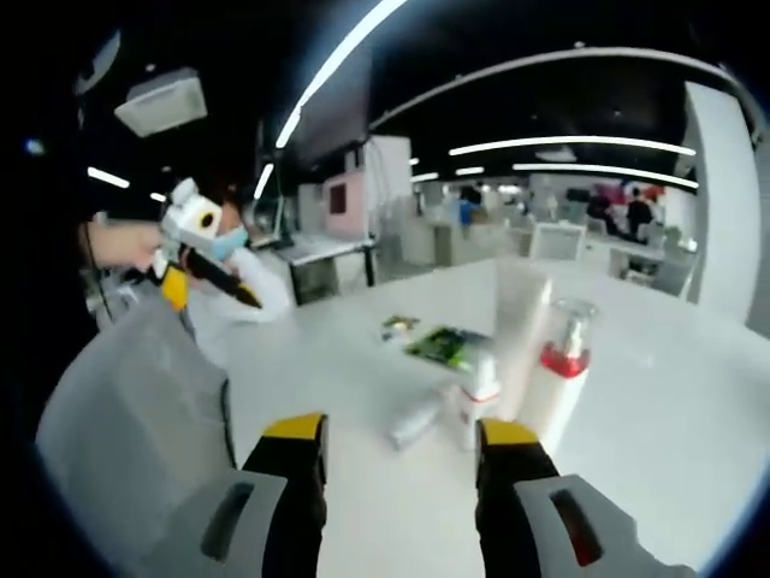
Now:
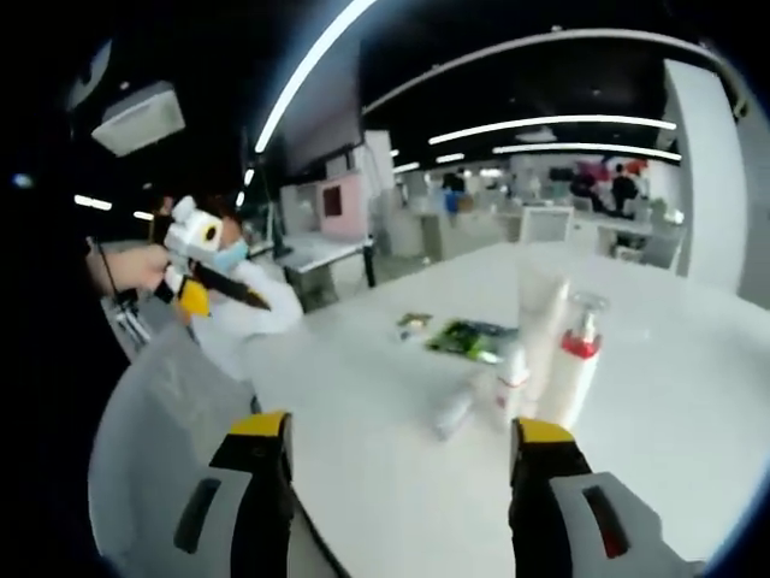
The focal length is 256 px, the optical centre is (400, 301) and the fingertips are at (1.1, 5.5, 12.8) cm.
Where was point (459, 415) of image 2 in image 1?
[419, 425]
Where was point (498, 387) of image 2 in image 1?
[462, 400]
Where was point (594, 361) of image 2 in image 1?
[580, 382]
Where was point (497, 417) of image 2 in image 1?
[460, 433]
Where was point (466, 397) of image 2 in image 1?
[431, 407]
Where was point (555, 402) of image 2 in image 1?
[531, 422]
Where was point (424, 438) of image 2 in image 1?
[380, 446]
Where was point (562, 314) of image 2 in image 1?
[543, 322]
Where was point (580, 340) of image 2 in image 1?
[563, 354]
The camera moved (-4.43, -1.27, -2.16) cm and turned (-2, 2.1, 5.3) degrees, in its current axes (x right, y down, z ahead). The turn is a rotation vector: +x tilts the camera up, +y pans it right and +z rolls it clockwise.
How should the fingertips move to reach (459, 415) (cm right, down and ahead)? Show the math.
Same point in image 1: (419, 425)
Lens distortion: small
Corrected for the turn = (419, 425) rotated by (2, -2.1, -5.3) degrees = (420, 412)
Parallax in x = 420 - 459 = -39 px
Pixels from centre = 420 - 400 = 20 px
Depth = (focal length × move right - pixels from centre × move ahead) / parallax = (256 × (-4.43) - 20 × (-2.16)) / (-39) = (-1134.08 - (-43.2)) / (-39) = -1090.88 / (-39) = 28.0 cm
Right of the camera ≈ 7.1 cm
Down from the camera ≈ 13.6 cm
From the fingertips = (right, down, depth) - fingertips = (7.1, 13.6, 28.0) - (1.1, 5.5, 12.8) = (6.0, 8.1, 15.2) cm
Would the fingertips close on that exact spot? no
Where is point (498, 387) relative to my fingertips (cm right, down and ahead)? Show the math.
Same point in image 1: (462, 400)
Lens distortion: too large to triangulate
Depth ≈ 24.2 cm
Right of the camera ≈ 10.2 cm
Down from the camera ≈ 8.9 cm
From the fingertips = (right, down, depth) - fingertips = (10.2, 8.9, 24.2) - (1.1, 5.5, 12.8) = (9.1, 3.4, 11.4) cm
Would the fingertips close on that exact spot? no
